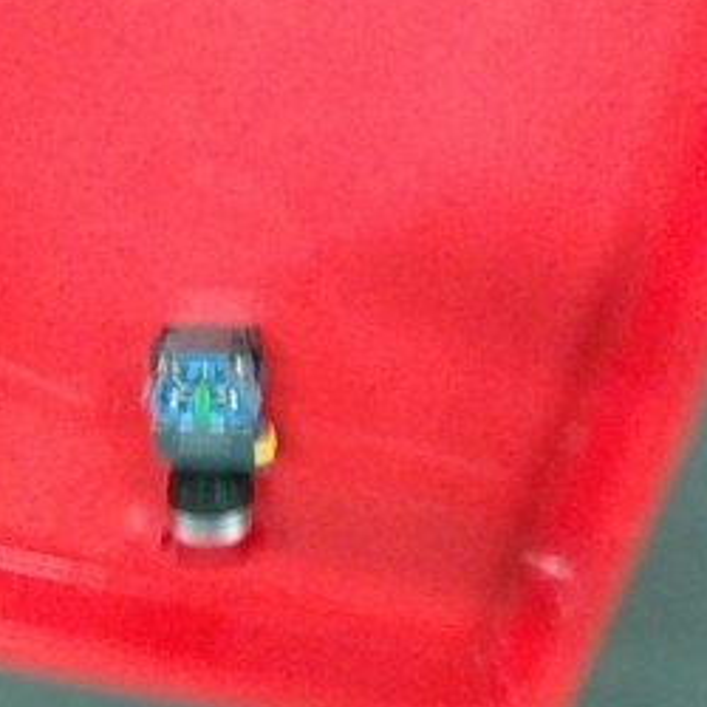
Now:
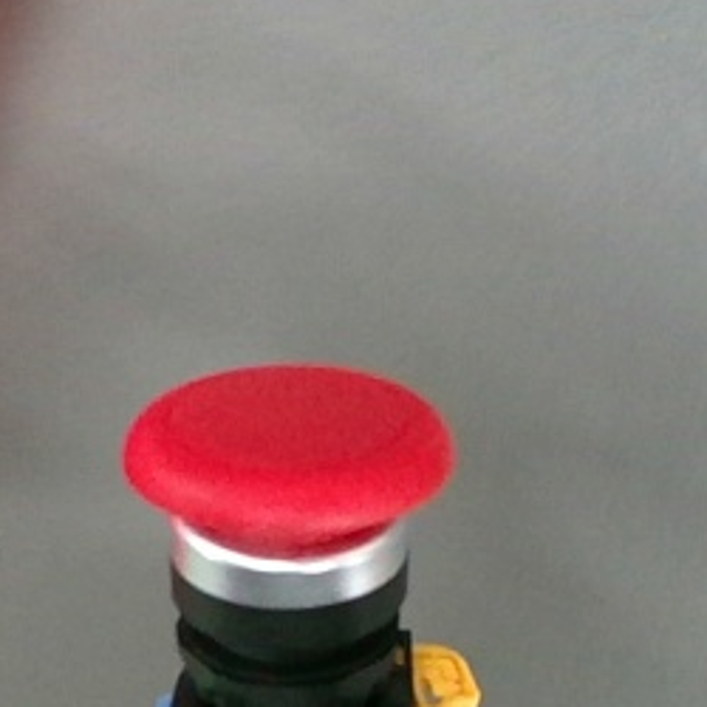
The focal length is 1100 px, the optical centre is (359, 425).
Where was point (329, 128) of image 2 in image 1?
out of view
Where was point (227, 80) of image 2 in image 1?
out of view
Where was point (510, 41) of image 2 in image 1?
out of view
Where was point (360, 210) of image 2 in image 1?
out of view
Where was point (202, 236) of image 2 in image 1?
out of view
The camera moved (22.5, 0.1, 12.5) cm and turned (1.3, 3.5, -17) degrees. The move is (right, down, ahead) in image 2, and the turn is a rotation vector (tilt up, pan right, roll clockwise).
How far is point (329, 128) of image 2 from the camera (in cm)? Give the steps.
Match in image 1: out of view, so can't triangulate
Depth by eye ~ 21.6 cm
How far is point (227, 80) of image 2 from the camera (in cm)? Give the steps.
Match in image 1: out of view, so can't triangulate
Depth by eye ~ 21.4 cm
